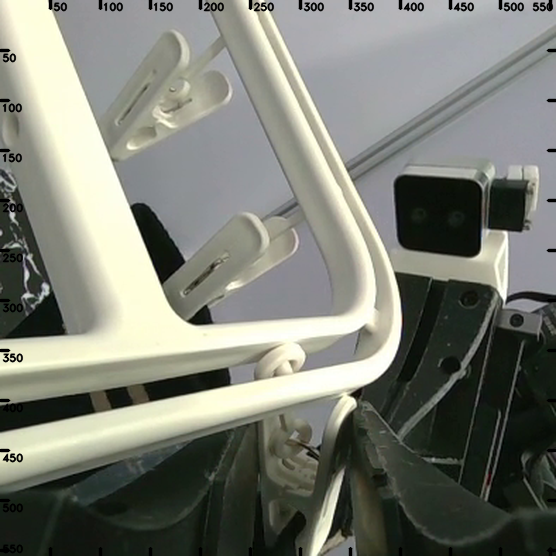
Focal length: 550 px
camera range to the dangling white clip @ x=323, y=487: 5 in
